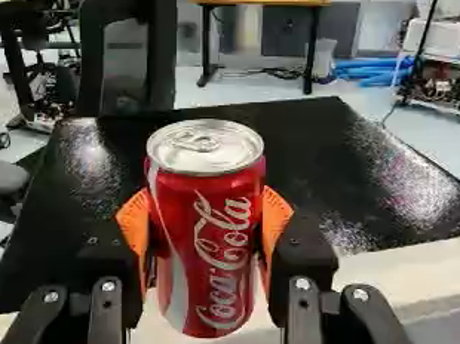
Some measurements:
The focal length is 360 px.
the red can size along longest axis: 4.5 inches.
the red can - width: 1.8 inches.
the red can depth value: 6.2 inches.
